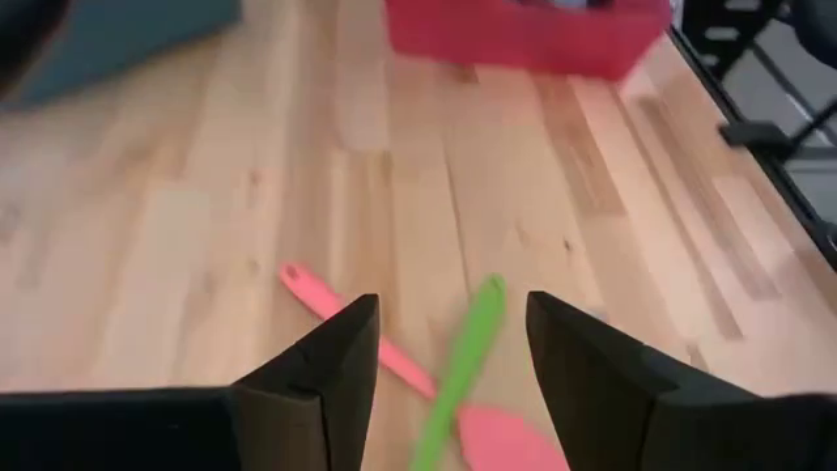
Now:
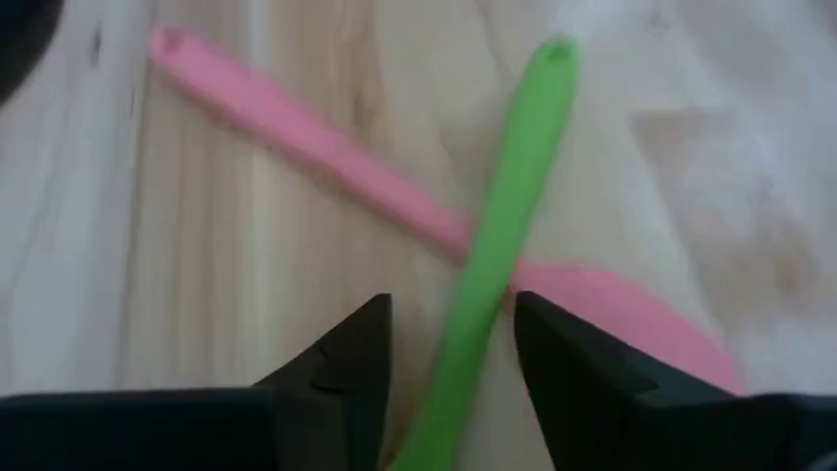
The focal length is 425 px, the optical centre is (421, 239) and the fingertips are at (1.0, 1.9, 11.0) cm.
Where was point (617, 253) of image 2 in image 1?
[525, 405]
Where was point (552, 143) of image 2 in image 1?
[487, 338]
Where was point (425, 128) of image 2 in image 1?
[419, 316]
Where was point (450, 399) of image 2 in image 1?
out of view
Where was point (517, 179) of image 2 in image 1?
[464, 360]
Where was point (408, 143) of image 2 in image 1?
[409, 327]
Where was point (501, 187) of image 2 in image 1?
[455, 363]
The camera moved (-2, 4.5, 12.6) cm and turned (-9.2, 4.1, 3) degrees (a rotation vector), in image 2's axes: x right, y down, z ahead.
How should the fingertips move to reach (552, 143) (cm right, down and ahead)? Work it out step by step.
Same point in image 1: (487, 338)
Lens distortion: small
With the camera's turn undone = (487, 338) rotated by (9.2, -4.1, -3) degrees = (458, 265)
Shift in y = 265 - 143 = 122 px
Pixels from centre = 265 - 239 = 26 px
Depth = (focal length · move down - pixels from centre · move ahead) / shift = (425 · 4.5 - 26 · 12.6) / 122 = (1912.5 - 327.6) / 122 = 1584.9 / 122 = 13.0 cm
Right of the camera = (x - centre x) · depth / focal length = (552 - 421) · 13.0 / 425 = 4.0 cm
Down from the camera = (y - centre y) · depth / focal length = (143 - 239) · 13.0 / 425 = -2.9 cm
Offset = (right, down, depth) - fingertips = (4.0, -2.9, 13.0) - (1.0, 1.9, 11.0) = (3.0, -4.8, 2.0) cm
Would the fingertips close on that exact spot? no
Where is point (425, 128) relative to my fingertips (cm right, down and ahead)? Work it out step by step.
Same point in image 1: (419, 316)
Lens distortion: small
With the camera's turn undone = (419, 316) rotated by (9.2, -4.1, -3) degrees = (391, 248)
Shift in y = 248 - 128 = 120 px
Pixels from centre = 248 - 239 = 9 px
Depth = (focal length · move down - pixels from centre · move ahead) / shift = (425 · 4.5 - 9 · 12.6) / 120 = (1912.5 - 113.4) / 120 = 1799.1 / 120 = 15.0 cm
Right of the camera = (x - centre x) · depth / focal length = (425 - 421) · 15.0 / 425 = 0.1 cm
Down from the camera = (y - centre y) · depth / focal length = (128 - 239) · 15.0 / 425 = -3.9 cm
Offset = (right, down, depth) - fingertips = (0.1, -3.9, 15.0) - (1.0, 1.9, 11.0) = (-0.9, -5.8, 4.0) cm
Would the fingertips close on that exact spot? no
